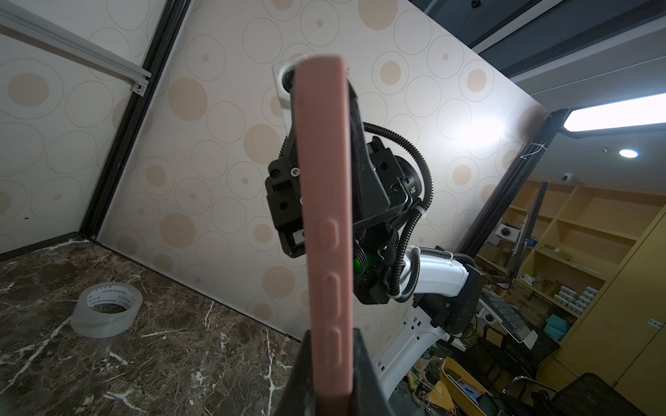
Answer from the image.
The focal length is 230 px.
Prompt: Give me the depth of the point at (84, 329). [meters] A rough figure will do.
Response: 0.42

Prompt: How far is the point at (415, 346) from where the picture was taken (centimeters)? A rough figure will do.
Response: 43

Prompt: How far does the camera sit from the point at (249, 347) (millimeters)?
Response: 591

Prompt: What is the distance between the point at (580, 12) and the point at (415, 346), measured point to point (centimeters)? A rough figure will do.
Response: 299

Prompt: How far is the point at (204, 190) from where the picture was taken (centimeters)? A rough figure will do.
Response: 68

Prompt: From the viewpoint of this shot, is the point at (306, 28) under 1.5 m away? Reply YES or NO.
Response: YES

